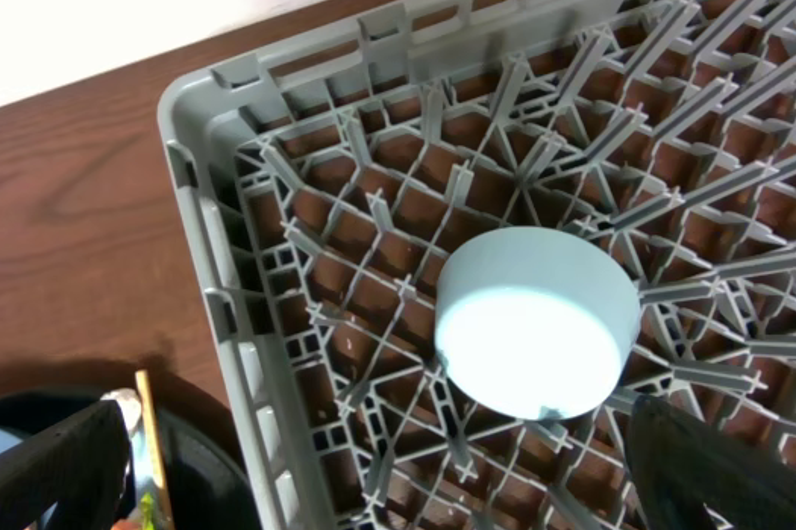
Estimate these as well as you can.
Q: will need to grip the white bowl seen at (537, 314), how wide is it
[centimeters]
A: Close to 10.5 centimeters.
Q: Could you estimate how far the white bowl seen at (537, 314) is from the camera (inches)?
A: About 9.7 inches from the camera.
